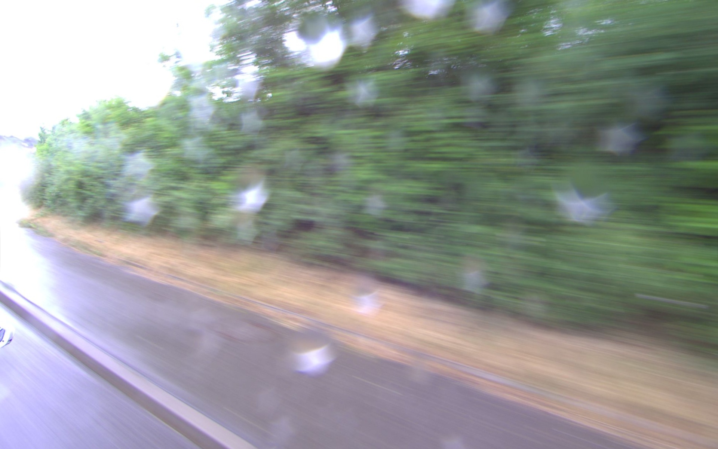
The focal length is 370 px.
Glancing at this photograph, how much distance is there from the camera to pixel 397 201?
5304 millimetres

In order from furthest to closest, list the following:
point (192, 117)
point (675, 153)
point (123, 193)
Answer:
point (123, 193), point (192, 117), point (675, 153)

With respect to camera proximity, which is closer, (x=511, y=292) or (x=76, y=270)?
(x=511, y=292)

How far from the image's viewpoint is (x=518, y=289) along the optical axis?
4503 millimetres

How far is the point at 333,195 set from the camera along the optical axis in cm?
615

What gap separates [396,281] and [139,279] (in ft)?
16.0

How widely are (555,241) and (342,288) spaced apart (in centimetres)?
299

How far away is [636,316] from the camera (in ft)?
13.2

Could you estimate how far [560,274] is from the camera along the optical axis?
14.0 feet

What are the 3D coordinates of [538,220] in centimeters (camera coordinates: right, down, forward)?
(207, -15, 430)

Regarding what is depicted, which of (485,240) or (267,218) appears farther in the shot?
(267,218)

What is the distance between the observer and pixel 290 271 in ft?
21.0

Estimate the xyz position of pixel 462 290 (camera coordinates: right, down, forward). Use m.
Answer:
(1.26, 0.66, 4.56)

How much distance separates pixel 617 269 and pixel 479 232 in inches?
58.7

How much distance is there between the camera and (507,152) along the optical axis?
4.60 m

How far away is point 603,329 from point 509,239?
1.40 m

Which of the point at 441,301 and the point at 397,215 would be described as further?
the point at 397,215

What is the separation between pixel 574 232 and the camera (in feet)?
13.9

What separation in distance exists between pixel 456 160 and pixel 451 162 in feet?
0.81

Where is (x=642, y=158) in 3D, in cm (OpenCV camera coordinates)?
(323, -84, 423)

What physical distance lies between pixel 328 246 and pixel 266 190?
1.75 meters

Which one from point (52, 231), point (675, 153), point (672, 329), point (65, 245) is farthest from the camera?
point (52, 231)

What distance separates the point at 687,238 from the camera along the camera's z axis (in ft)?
13.8
